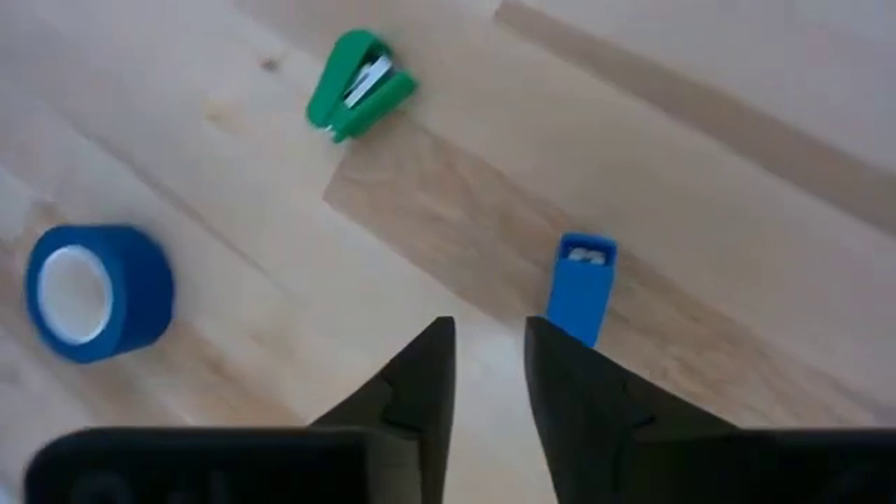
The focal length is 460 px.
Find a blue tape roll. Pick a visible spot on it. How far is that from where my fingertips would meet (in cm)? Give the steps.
Where the fingertips would meet: pixel (493, 336), depth: about 11.0 cm
Blue tape roll: pixel (98, 265), depth: about 19.2 cm
Forward = object depth - fingertip depth = 19.2 - 11.0 = 8.2 cm
Right of the fingertips: about -16.1 cm
Down from the fingertips: about -1.5 cm
Straight-line distance = sqrt(forward^2 + right^2 + down^2) = sqrt(8.2^2 + (-16.1)^2 + (-1.5)^2) = 18.1 cm
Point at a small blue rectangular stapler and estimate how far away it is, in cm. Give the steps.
Pixel: (585, 251)
Opposite edges: (554, 284), (609, 293)
Apparent size = sqrt((609 - 554)^2 + (293 - 284)^2) = 56 px
Physical size: about 1.6 cm
Depth = focal length * physical size / apparent size = 460 * 1.6 / 56 = 13.1 cm
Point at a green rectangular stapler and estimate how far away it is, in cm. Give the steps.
Pixel: (366, 86)
Opposite edges: (310, 122), (391, 52)
Apparent size = sqrt((391 - 310)^2 + (122 - 52)^2) = 107 px
Physical size: about 3.9 cm
Depth = focal length * physical size / apparent size = 460 * 3.9 / 107 = 16.8 cm
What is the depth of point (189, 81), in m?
0.199
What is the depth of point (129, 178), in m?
0.214
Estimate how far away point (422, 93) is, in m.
0.169
